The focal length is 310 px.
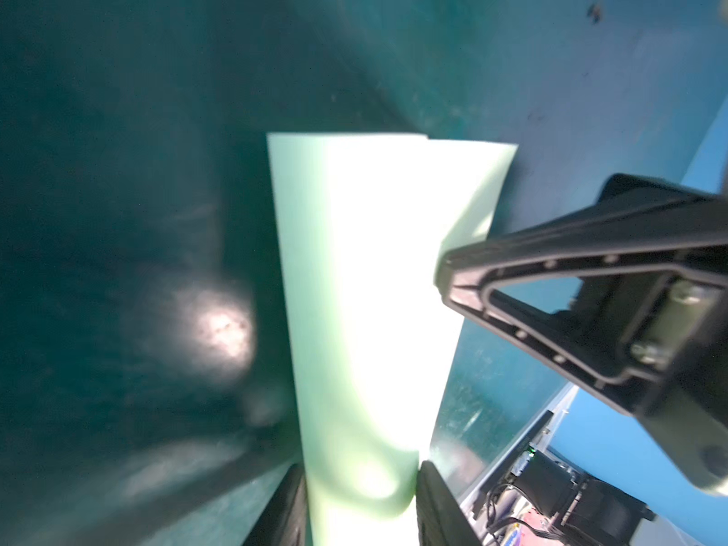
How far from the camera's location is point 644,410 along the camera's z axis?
9.7cm

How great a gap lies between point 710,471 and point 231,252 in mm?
137

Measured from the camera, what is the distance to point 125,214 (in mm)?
49

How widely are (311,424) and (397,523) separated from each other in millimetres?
40

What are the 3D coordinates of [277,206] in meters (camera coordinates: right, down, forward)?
(-0.018, -0.013, 0.064)

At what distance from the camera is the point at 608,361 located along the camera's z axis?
10.2cm

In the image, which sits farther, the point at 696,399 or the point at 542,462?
the point at 542,462

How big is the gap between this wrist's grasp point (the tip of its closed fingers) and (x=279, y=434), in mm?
26

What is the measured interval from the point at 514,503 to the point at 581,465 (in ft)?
1.046

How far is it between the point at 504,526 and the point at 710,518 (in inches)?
14.32

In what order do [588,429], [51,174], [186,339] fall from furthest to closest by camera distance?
[588,429], [186,339], [51,174]

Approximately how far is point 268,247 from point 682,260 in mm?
109

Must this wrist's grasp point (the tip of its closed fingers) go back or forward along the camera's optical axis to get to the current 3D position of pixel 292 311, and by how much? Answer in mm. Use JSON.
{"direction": "back", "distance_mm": 21}

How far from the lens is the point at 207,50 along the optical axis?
48mm

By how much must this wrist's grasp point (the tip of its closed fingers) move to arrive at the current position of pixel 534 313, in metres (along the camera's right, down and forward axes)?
(0.063, -0.042, 0.018)

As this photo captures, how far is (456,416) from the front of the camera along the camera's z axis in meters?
0.192

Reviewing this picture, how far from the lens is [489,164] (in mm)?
108

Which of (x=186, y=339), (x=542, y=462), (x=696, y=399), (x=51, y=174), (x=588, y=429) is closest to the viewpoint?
(x=51, y=174)

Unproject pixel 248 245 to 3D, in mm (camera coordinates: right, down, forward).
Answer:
(-24, -5, 64)

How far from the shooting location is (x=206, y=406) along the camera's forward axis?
0.071 metres

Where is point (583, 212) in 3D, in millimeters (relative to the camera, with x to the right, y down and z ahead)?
(75, -19, 106)

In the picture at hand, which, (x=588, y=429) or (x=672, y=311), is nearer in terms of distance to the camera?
(x=672, y=311)

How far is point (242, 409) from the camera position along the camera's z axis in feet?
0.259

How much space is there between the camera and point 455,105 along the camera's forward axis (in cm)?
8.8

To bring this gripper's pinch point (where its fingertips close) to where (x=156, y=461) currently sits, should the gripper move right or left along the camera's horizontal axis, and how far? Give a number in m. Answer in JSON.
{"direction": "left", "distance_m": 0.046}

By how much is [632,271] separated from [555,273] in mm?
23

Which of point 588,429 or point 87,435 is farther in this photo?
point 588,429
